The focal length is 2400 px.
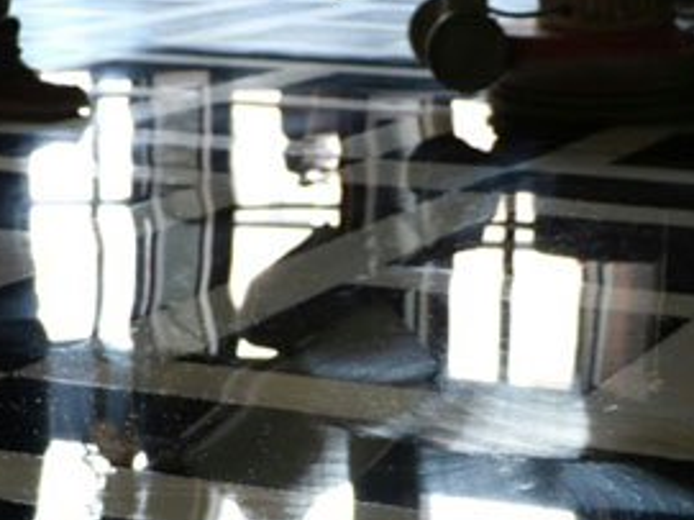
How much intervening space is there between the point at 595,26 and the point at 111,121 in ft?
2.11

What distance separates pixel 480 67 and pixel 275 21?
1526 mm

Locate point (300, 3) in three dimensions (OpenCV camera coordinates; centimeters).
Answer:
(-9, -52, 488)

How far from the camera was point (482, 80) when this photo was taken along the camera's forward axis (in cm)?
306

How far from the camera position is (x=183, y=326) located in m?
1.92

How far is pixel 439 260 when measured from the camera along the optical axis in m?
2.19

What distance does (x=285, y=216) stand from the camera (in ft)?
7.97

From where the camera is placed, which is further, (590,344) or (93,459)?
(590,344)

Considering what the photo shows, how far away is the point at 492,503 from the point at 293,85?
2.15 metres

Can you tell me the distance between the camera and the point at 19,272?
2.12 meters

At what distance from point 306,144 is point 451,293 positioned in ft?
3.05

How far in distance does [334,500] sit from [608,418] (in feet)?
0.89

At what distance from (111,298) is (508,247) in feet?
1.40

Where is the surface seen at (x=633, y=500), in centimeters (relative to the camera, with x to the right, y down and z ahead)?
(17, 14, 144)

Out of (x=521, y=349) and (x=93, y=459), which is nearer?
(x=93, y=459)

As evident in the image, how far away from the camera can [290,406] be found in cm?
166

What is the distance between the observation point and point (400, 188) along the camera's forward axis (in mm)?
2606

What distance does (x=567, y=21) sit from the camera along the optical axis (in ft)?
10.4

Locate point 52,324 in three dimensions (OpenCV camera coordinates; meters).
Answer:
(-0.24, 0.05, 1.92)

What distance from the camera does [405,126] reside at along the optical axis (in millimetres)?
3094

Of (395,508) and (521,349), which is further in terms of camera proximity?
(521,349)
